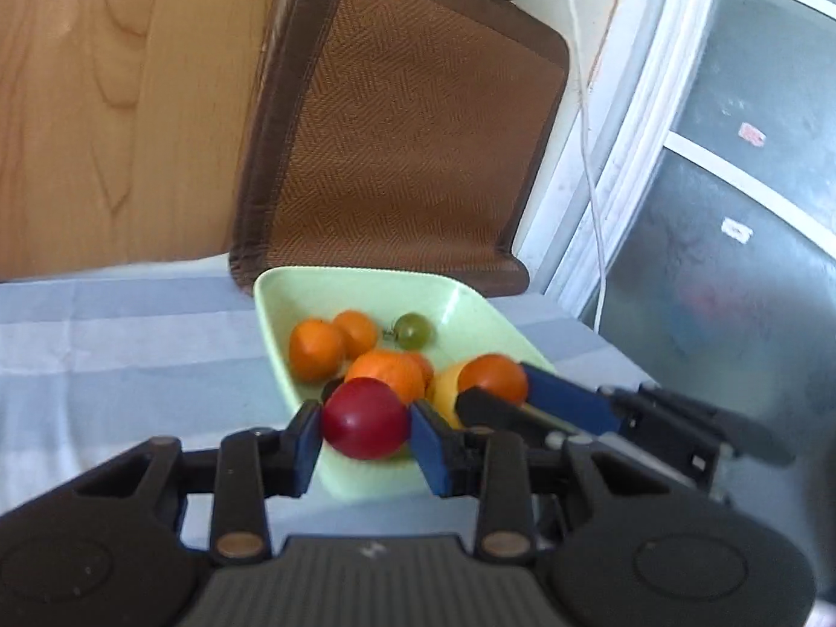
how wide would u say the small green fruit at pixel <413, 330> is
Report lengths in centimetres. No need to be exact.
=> I'd put it at 3 cm.
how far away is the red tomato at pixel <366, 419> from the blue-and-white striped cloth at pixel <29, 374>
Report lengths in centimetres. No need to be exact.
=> 22 cm
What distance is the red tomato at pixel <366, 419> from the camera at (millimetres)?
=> Maybe 139 mm.
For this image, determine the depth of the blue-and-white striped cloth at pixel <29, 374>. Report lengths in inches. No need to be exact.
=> 8 in from the camera.
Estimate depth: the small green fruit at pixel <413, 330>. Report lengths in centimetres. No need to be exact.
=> 33 cm, roughly.
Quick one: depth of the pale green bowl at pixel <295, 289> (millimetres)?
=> It's about 301 mm away.
